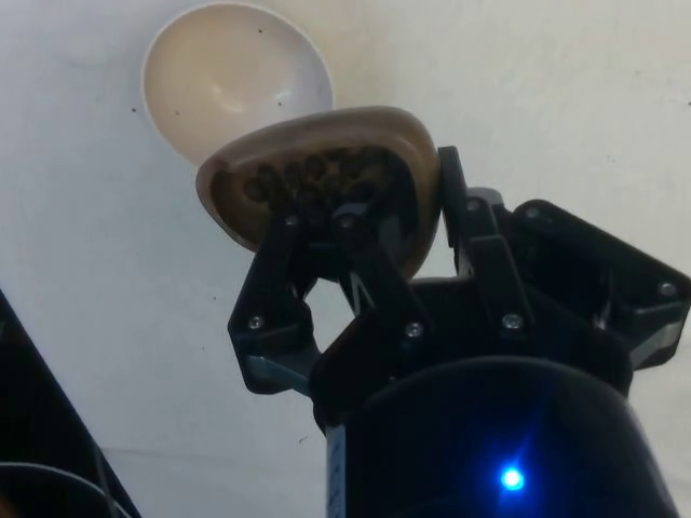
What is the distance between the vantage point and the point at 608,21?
42.7 cm

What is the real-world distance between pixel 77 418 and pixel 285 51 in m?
0.479

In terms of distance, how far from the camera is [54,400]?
69.1cm

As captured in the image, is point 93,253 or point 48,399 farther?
point 48,399

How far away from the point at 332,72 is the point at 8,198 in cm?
27.9

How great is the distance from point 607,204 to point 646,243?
2.24 inches

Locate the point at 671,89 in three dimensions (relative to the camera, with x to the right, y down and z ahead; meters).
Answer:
(0.223, -0.125, 0.457)

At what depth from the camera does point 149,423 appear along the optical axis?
0.713 m

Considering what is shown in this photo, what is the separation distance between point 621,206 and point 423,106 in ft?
0.599

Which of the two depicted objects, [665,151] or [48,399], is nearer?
[665,151]

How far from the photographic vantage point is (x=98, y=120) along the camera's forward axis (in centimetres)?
47.9

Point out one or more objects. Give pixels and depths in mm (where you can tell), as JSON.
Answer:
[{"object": "cup", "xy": [325, 178]}, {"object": "empty bowl", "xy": [232, 77], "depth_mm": 447}]

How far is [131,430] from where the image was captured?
0.722 meters

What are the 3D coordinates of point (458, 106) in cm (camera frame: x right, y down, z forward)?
(7.9, -11.7, 46.7)

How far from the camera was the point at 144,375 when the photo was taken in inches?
26.06

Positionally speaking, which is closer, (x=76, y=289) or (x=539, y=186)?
(x=539, y=186)

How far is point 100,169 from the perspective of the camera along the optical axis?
507mm

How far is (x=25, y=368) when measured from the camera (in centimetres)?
65.9
